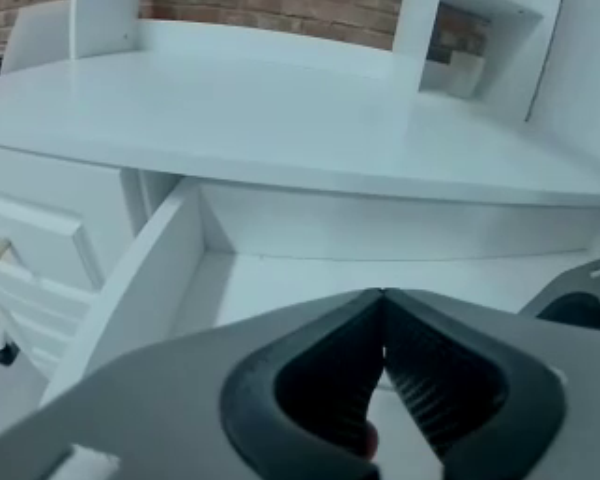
- From the viewpoint of this shot, is pixel 249,210 under 600 millimetres away?
- Yes.
- For this photo, is pixel 277,258 or pixel 326,204 closer to the camera?
- Pixel 326,204.
- closest to cam between pixel 503,275 and pixel 372,92?
- Pixel 503,275.
- Give the depth of pixel 200,258 relative to the camera. No need to be exact.
- ~296 millimetres.
- how far apart pixel 503,275 and pixel 200,258
No need to be exact.
- ~333 millimetres.
